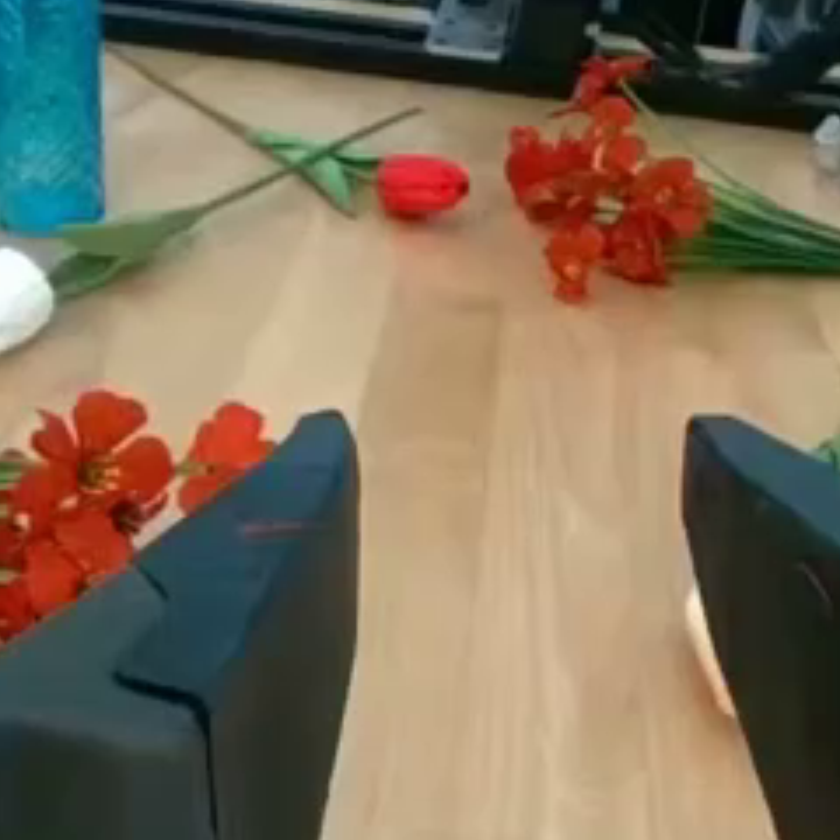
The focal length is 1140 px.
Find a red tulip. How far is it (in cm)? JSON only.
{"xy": [418, 180], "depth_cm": 55.9}
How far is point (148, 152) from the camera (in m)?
0.612
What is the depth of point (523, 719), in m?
0.297
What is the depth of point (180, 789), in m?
0.054
